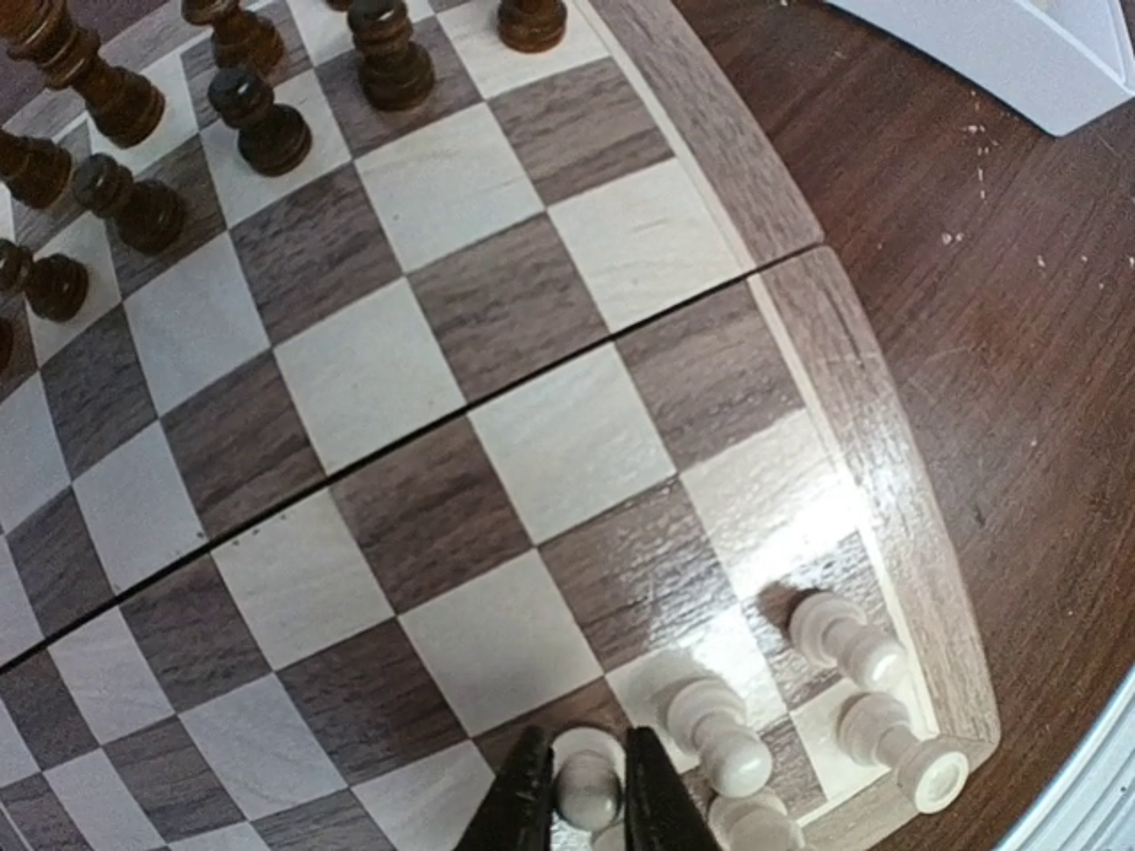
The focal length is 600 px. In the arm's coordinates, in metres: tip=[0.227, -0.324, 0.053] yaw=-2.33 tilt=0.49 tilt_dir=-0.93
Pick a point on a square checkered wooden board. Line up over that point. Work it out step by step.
Square checkered wooden board: at (454, 447)
Going straight down, the gripper lands at: (589, 742)
Offset right in the picture ≈ -0.024 m
Offset up in the picture ≈ 0.053 m
Picture right, in the arm's axes = (cos(yaw), sin(yaw)) = (cos(-2.33), sin(-2.33)) = (-0.688, -0.725)
Picture up, in the arm's axes = (-sin(yaw), cos(yaw)) = (0.725, -0.688)
Move = offset right · picture right + offset up · picture up = -0.024 · (-0.688, -0.725) + 0.053 · (0.725, -0.688) = (0.055, -0.019) m
Target = tip + move = (0.227, -0.324) + (0.055, -0.019) = (0.282, -0.343) m
Distance to move = √(0.055² + (-0.019)²) = 0.058 m
Lined up to begin with (within 0.02 m)? 0.058 ≥ 0.02, so no
